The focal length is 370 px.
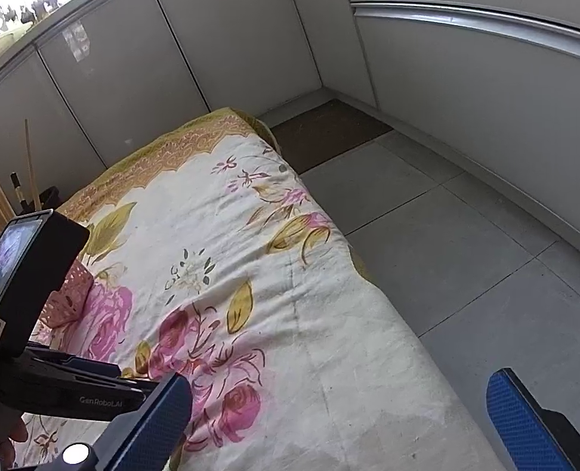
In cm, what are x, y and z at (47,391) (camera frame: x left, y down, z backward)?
(11.9, 6.8, -13.6)

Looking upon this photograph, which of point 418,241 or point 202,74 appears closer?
point 418,241

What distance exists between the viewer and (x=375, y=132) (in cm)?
106.8

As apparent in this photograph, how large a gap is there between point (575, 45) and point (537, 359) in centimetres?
45.3

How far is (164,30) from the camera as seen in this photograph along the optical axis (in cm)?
98.3

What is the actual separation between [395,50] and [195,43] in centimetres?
65.6

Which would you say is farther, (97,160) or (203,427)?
(97,160)

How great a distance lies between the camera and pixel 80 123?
3.392ft

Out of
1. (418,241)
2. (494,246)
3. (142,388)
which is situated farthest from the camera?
(418,241)

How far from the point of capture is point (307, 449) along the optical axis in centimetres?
18.8

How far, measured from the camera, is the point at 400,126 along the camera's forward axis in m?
0.974

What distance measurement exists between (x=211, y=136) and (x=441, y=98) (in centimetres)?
45.6

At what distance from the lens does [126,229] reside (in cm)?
48.6

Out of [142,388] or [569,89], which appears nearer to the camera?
[142,388]

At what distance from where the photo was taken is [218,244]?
37.3 centimetres

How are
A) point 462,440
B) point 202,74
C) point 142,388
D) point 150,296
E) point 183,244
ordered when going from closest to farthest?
point 462,440 → point 142,388 → point 150,296 → point 183,244 → point 202,74

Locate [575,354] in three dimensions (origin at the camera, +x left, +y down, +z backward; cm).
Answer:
(-42.8, 17.2, -41.2)

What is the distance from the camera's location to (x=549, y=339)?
450mm

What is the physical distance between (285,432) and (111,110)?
3.821 ft

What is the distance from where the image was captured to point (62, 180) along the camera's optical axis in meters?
1.103

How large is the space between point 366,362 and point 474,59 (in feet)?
1.797

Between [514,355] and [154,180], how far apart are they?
24.72 inches

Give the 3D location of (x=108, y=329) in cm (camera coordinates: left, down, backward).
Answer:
(19.5, 9.3, -34.7)
